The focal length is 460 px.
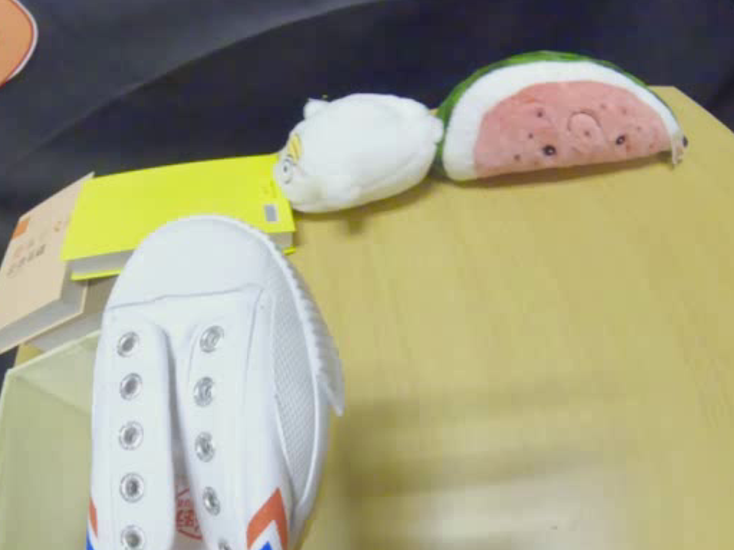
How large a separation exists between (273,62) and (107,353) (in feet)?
1.959

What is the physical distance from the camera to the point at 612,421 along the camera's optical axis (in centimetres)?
30.8

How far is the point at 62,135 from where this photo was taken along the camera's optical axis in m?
0.596

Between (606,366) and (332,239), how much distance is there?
1.058 feet

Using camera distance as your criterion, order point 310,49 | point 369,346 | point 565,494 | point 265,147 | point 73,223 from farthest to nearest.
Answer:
point 265,147 > point 310,49 > point 73,223 > point 369,346 > point 565,494

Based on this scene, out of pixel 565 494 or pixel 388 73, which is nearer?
pixel 565 494

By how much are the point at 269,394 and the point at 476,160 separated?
423 mm

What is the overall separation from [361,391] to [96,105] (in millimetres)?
608

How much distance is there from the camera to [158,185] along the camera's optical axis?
53.6 cm

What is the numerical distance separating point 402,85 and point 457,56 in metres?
0.103

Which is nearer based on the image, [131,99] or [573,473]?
[573,473]

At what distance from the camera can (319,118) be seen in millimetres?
489

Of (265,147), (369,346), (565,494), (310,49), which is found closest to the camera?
(565,494)

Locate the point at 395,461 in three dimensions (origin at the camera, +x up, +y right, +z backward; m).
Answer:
(-0.161, 0.027, -0.329)

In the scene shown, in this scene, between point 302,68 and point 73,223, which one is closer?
point 73,223

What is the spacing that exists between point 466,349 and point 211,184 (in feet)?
1.224

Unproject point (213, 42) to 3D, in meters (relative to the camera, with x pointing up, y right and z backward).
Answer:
(0.391, -0.181, -0.545)

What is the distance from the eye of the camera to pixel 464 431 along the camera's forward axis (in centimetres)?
33.4

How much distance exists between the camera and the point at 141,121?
61.8cm

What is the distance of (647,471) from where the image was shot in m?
0.273

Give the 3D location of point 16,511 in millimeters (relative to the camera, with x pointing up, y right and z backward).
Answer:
(-199, -271, -236)

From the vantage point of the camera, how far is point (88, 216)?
483mm

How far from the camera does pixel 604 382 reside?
0.333m
